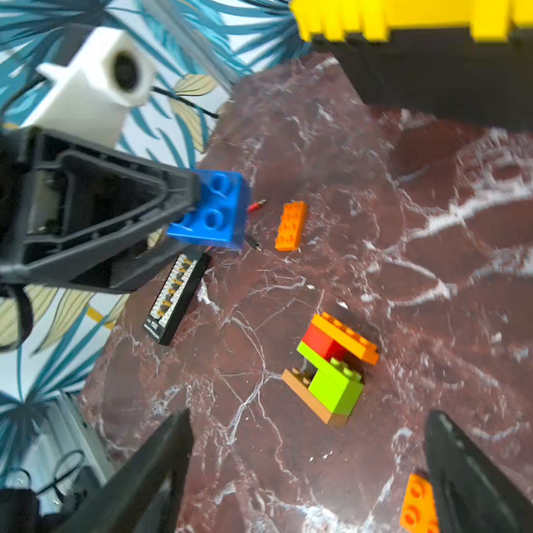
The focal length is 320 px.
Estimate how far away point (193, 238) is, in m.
0.152
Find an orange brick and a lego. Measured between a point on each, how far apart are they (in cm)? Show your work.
Orange brick: pixel (364, 349), depth ≈ 27.5 cm
Lego: pixel (213, 225), depth ≈ 14.6 cm
Difference in the image plane ≈ 13.2 cm
Depth difference = 27.5 − 14.6 = 12.9 cm
Straight-line distance = √(difference in the image plane² + depth difference²) = √(13.2² + 12.9²) = 18.5 cm
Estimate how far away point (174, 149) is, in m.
0.736
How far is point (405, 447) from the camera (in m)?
0.255
